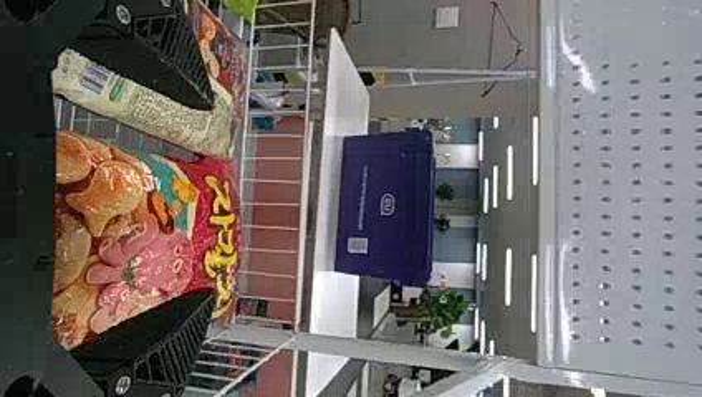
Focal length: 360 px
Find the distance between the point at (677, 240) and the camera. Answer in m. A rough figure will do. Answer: Approx. 0.32 m
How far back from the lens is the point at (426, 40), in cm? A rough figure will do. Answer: Approx. 214 cm
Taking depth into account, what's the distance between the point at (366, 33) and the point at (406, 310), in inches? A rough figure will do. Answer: Approx. 279 in
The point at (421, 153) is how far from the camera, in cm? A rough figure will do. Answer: Approx. 123 cm
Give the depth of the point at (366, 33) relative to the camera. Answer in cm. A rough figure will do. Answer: Approx. 225 cm
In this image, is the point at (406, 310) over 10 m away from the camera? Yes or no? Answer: No
